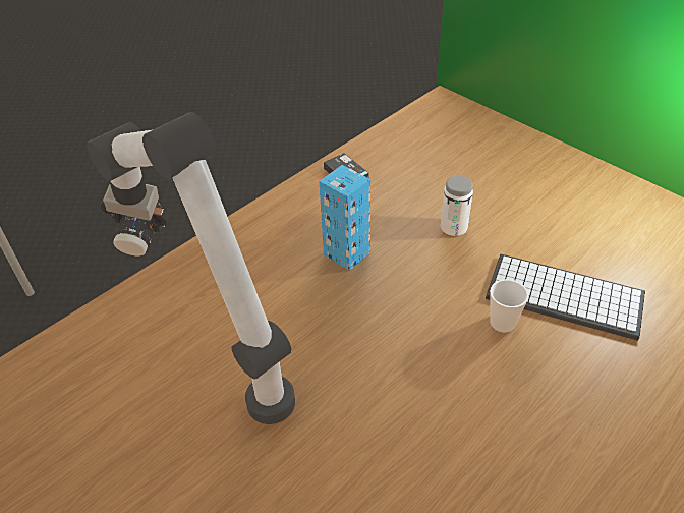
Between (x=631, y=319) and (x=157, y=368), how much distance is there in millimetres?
923

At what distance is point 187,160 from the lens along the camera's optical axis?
0.902 meters

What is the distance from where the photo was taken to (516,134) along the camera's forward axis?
5.867 feet

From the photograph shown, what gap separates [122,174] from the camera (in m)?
1.050

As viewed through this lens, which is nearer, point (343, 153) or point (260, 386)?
point (260, 386)

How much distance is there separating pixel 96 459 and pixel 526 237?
3.232ft

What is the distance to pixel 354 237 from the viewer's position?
140.2 centimetres

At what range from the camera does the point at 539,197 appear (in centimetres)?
160.6

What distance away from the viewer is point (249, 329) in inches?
41.51

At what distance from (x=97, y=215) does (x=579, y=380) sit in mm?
2121

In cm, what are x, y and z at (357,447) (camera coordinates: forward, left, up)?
(115.8, -2.7, -32.7)

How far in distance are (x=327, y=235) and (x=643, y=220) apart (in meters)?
0.733

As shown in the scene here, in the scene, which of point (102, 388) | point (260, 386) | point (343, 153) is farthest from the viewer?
point (343, 153)

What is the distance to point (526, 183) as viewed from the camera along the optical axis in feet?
5.396

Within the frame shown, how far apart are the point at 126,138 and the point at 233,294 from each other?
0.903 feet

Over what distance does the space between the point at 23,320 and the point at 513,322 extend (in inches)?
70.85

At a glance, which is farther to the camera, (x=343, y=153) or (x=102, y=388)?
(x=343, y=153)

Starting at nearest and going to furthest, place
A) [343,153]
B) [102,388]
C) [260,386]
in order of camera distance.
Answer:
[260,386], [102,388], [343,153]

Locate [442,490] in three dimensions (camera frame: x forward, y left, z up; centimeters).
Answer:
(110.0, -16.4, -38.1)

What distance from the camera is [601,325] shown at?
1.313 m

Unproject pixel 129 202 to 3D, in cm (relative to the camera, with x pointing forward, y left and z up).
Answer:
(113.4, 35.5, 9.1)

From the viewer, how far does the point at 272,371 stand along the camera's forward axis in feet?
3.662
